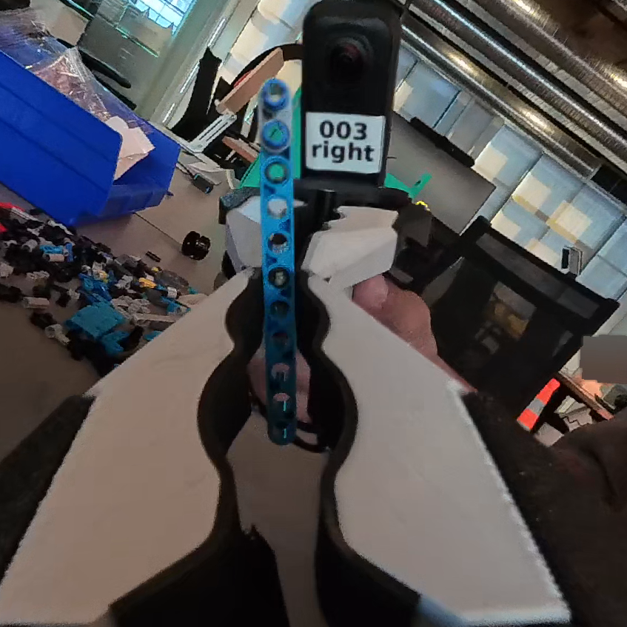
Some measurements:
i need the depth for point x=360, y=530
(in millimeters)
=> 73 millimeters from the camera.
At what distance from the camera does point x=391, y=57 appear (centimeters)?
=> About 27.9 centimeters from the camera.
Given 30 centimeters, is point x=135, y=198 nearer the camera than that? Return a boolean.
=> false
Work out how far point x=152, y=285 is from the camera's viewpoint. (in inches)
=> 21.1 inches, roughly.
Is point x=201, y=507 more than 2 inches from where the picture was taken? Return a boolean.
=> true
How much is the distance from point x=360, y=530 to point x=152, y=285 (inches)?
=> 19.3 inches or so.
